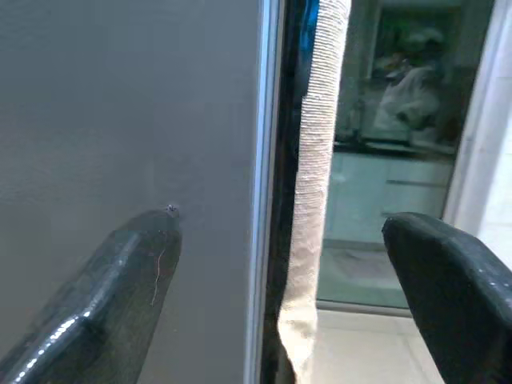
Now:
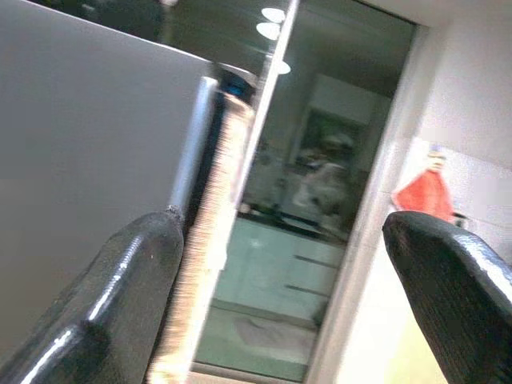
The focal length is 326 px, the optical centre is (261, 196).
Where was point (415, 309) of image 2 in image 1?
on the gripper
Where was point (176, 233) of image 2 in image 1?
on the gripper
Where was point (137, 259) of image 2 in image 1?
on the gripper
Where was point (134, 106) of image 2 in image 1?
out of view
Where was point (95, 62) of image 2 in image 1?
out of view
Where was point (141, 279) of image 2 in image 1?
on the gripper
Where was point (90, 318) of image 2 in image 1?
on the gripper
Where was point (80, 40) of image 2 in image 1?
out of view
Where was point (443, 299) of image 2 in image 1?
on the gripper
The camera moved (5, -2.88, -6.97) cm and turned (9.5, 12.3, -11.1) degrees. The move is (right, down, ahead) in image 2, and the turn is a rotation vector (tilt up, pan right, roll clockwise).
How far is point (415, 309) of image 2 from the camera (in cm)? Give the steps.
In image 1: it moves with the camera, so can't triangulate
Depth ≈ 8.4 cm
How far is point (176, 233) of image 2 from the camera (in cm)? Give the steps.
In image 1: it moves with the camera, so can't triangulate
Depth ≈ 9.2 cm
